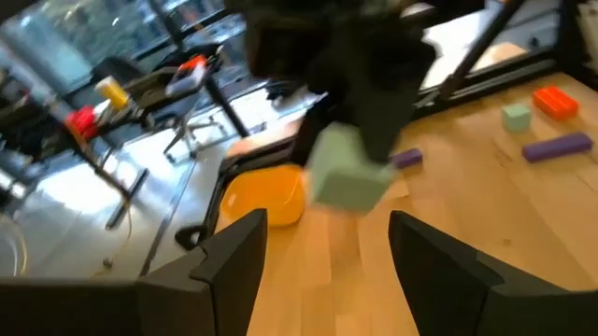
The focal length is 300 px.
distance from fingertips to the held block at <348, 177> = 1.4 inches
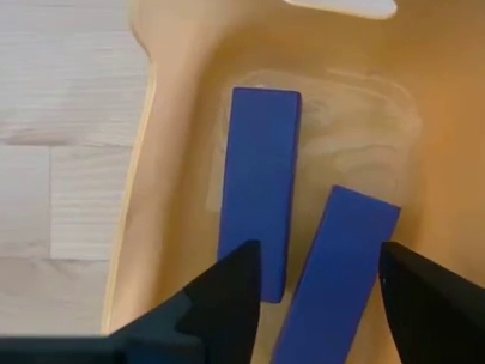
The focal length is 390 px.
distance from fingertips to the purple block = 1.2 inches
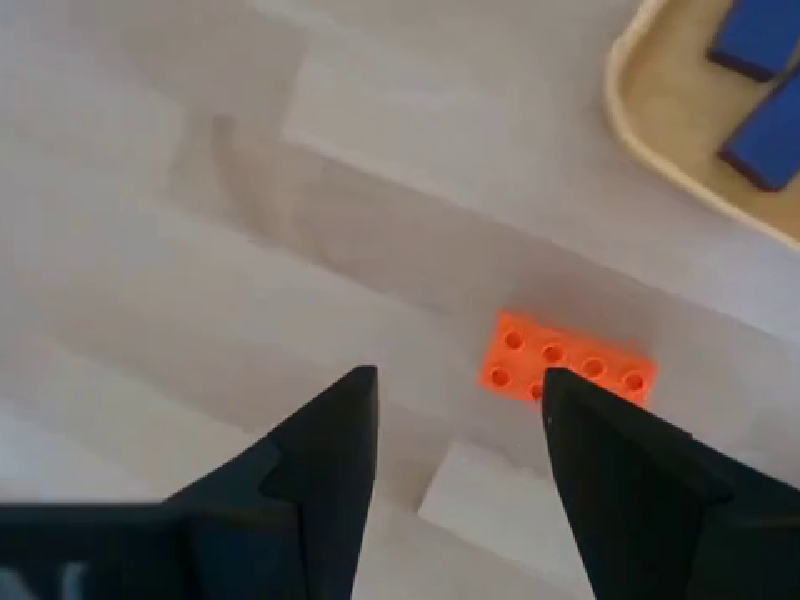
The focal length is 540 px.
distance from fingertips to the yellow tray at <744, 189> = 6.5 inches
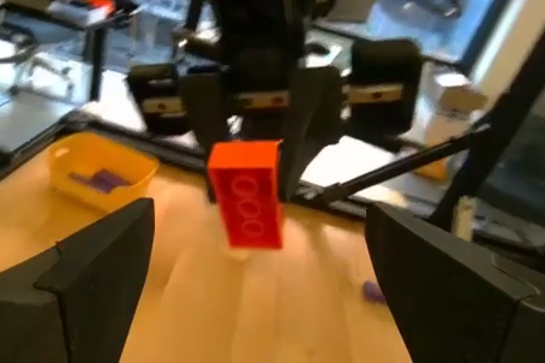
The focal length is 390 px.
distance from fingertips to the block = 3.8 inches
